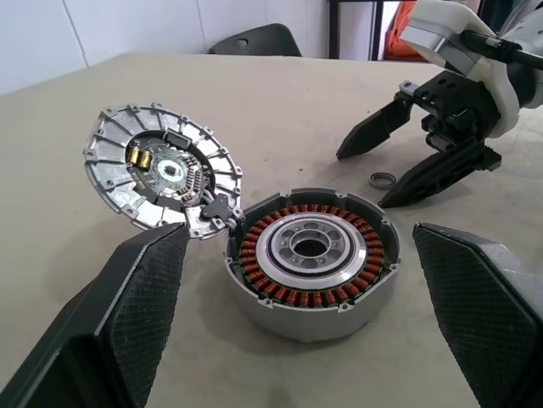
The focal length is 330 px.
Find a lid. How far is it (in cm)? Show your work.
Position in the image: (159, 167)
Edge pixels: (91, 137), (239, 209)
Size in pixels = sqrt((239 - 91)^2 + (209 - 137)^2) = 165 px
True size ≈ 8.5 cm
Depth = focal length * true size / size in pixels = 330 * 8.5 / 165 = 17.0 cm
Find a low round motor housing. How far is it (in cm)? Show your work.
Position in the image: (314, 252)
Edge pixels: (228, 242), (392, 285)
Size in pixels = sqrt((392 - 228)^2 + (285 - 242)^2) = 170 px
True size ≈ 9.0 cm
Depth = focal length * true size / size in pixels = 330 * 9.0 / 170 = 17.5 cm
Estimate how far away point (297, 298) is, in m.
0.161
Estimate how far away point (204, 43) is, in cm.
85.6
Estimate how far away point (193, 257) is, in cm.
21.4
